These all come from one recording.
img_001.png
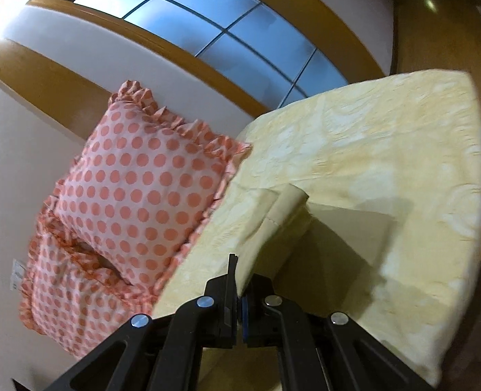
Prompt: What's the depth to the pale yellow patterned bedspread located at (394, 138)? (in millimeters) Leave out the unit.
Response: 139

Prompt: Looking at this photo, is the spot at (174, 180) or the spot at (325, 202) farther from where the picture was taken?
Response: spot at (174, 180)

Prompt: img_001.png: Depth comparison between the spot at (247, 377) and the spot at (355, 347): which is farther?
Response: spot at (247, 377)

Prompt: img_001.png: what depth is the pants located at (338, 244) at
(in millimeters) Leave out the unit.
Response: 140

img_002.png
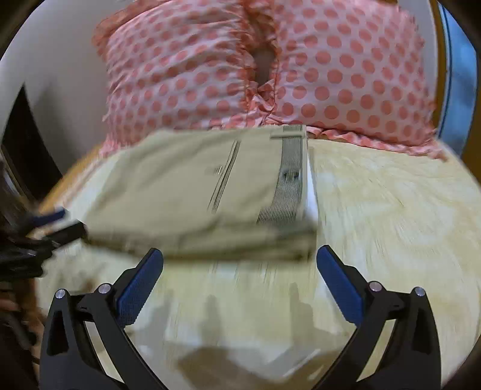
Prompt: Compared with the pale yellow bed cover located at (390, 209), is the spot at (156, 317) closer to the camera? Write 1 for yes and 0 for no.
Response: 1

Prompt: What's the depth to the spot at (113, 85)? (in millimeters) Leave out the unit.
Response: 350

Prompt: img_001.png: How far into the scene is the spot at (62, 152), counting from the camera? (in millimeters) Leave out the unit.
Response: 477

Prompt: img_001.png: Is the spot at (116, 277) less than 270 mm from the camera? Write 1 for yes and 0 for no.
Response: 0

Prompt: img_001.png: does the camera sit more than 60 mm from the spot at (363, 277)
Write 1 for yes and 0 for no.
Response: 1

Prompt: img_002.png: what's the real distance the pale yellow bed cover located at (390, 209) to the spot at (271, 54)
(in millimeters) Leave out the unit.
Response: 432

